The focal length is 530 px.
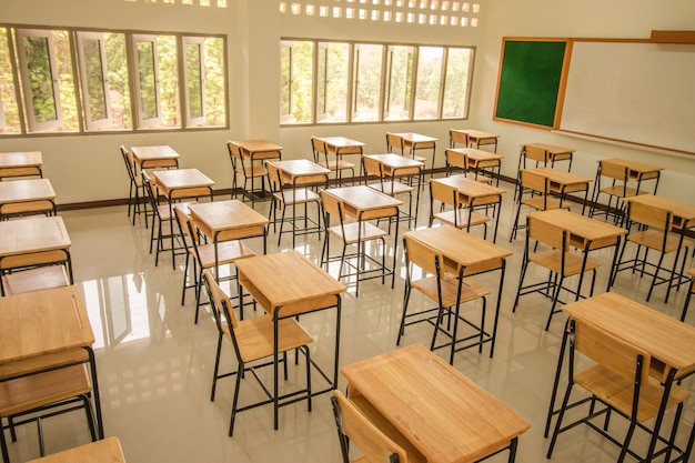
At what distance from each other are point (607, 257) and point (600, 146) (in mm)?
2477

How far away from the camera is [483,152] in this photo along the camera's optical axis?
25.0 ft

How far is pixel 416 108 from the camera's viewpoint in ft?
30.3

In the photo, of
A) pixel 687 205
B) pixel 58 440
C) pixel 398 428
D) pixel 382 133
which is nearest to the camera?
pixel 398 428

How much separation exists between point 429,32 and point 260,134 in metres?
3.53

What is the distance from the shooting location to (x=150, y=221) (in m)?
6.55

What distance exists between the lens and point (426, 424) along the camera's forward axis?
2010 mm

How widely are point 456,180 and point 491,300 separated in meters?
1.61

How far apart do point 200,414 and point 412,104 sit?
7.09 m

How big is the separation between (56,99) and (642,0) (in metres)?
7.60

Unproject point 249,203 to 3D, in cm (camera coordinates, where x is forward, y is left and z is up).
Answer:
(743, 138, 39)

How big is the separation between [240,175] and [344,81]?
7.42 feet

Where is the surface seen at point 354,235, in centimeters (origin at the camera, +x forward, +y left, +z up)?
(486, -7, -4)

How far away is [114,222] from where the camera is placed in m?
6.42

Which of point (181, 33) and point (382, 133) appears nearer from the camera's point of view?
point (181, 33)

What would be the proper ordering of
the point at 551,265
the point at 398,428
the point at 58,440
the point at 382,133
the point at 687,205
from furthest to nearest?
the point at 382,133 → the point at 687,205 → the point at 551,265 → the point at 58,440 → the point at 398,428

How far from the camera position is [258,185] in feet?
25.5

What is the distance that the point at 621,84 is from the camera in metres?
7.37

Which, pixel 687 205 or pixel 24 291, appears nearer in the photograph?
pixel 24 291

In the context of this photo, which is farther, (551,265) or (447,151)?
(447,151)

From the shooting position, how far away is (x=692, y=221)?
15.7 feet

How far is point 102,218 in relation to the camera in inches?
258

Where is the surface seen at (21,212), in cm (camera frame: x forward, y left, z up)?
(462, 284, 16)
